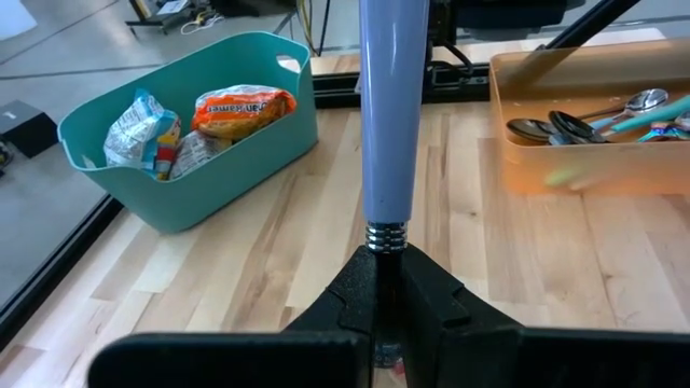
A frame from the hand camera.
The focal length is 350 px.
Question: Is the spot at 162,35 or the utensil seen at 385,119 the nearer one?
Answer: utensil seen at 385,119

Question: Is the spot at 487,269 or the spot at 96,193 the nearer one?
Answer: spot at 487,269

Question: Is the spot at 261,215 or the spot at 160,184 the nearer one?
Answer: spot at 160,184

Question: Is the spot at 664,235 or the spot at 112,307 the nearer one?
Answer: spot at 664,235

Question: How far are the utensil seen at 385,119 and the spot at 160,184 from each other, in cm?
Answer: 32.4

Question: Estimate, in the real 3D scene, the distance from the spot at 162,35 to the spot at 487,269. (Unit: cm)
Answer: 439.6

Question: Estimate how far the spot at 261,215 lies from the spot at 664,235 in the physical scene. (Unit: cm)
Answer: 38.7

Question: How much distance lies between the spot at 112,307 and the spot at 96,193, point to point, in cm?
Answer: 208.3

